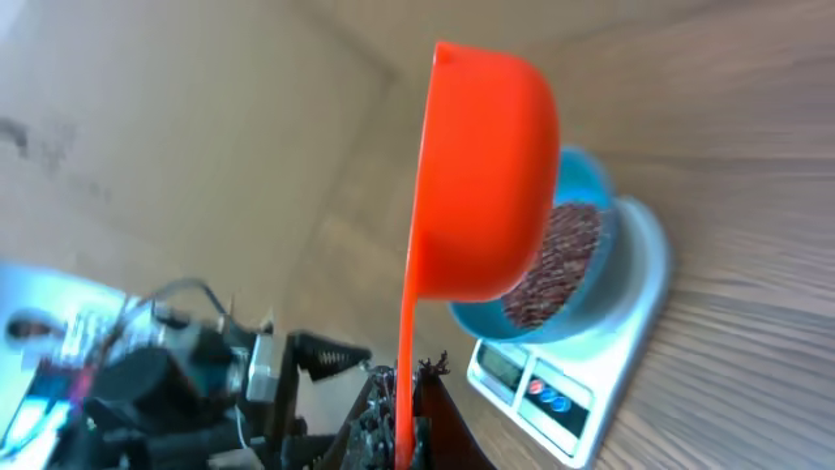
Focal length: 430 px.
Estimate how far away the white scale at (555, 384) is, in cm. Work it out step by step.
Actual size ≈ 19.6 cm
Edge pixels: (517, 422), (669, 247)
Size in the image = √((669 − 517)² + (422 − 247)²) = 232 px
Distance = focal length × actual size / size in the image = 430 × 19.6 / 232 = 36.3 cm
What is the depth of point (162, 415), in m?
0.341
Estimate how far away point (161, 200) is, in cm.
92.4
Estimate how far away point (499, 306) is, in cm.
39.2
